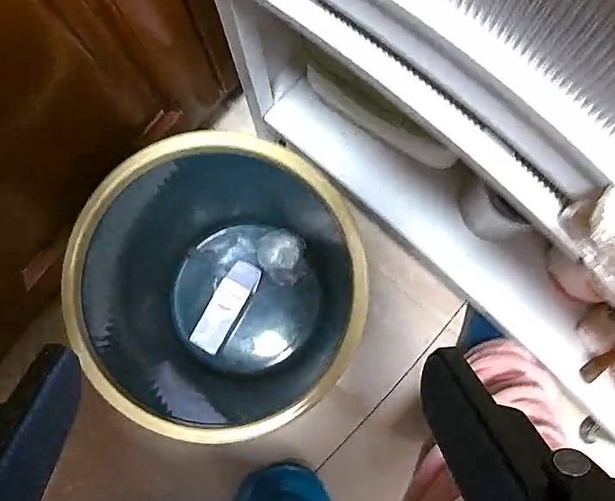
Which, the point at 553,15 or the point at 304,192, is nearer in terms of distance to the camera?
the point at 553,15

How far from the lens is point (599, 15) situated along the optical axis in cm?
14.0

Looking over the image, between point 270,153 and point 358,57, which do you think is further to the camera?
point 270,153

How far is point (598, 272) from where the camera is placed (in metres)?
0.211

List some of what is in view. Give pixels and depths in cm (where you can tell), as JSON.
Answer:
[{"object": "crumpled clear wrapper", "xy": [281, 251]}, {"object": "white rectangular packet", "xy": [223, 304], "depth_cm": 60.2}]

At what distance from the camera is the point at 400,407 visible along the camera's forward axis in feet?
1.961

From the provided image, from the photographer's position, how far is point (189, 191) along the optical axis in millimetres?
493

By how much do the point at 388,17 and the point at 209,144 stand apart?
0.724 ft

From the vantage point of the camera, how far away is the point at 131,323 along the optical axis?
49.4cm

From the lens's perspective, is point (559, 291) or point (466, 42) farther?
point (559, 291)

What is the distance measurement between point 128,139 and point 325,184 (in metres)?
0.218

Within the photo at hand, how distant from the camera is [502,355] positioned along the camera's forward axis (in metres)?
0.491

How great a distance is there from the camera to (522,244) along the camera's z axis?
0.497 m

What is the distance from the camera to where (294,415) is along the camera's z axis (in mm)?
356

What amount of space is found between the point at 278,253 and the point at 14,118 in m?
0.321

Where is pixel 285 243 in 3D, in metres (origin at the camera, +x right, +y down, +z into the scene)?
(-0.023, -0.007, 0.574)

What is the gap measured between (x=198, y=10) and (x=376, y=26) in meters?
0.248

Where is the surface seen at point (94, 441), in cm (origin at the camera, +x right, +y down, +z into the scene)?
(-25.6, 24.0, 58.8)
